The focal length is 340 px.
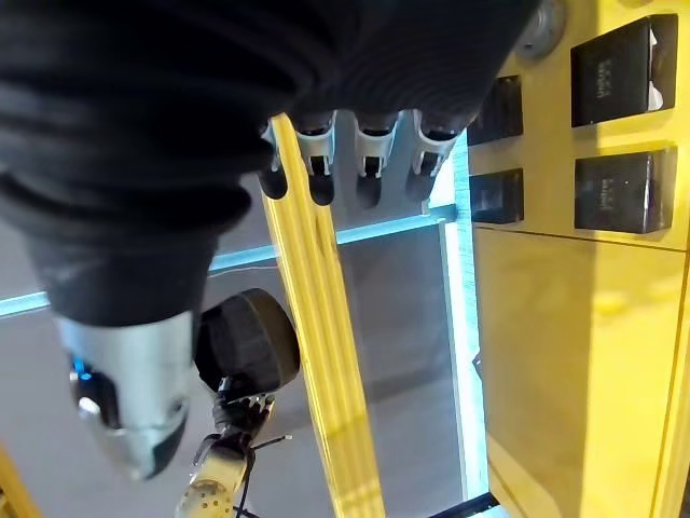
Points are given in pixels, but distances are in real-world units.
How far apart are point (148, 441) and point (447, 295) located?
107.3cm

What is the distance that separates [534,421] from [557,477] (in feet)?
0.385

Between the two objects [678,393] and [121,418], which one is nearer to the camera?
[121,418]

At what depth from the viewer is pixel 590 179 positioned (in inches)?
18.99

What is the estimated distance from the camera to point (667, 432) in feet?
1.613

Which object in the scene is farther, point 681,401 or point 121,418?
point 681,401

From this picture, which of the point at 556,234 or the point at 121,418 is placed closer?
the point at 121,418

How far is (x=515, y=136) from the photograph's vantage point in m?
0.619

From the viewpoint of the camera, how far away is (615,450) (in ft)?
1.901

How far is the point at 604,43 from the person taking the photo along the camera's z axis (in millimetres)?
414

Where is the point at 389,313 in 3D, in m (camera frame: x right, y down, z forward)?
(0.195, 0.122, 1.082)

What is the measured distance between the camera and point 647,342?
0.490 meters

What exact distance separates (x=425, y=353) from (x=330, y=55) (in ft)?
3.831

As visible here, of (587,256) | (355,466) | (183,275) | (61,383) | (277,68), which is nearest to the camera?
(277,68)

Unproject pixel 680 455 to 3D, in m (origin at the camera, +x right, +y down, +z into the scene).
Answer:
(0.532, 0.273, 0.502)

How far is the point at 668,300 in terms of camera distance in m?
0.452

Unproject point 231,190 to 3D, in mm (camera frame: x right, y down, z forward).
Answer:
(-21, -19, 75)

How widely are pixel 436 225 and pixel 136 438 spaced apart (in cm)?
100.1

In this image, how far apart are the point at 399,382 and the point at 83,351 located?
3.755 ft

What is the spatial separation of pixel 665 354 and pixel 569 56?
0.445 m

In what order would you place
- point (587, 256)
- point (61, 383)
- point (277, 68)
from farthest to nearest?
point (61, 383) → point (587, 256) → point (277, 68)

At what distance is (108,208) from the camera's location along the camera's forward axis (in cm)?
6.4

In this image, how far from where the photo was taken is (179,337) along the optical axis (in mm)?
111
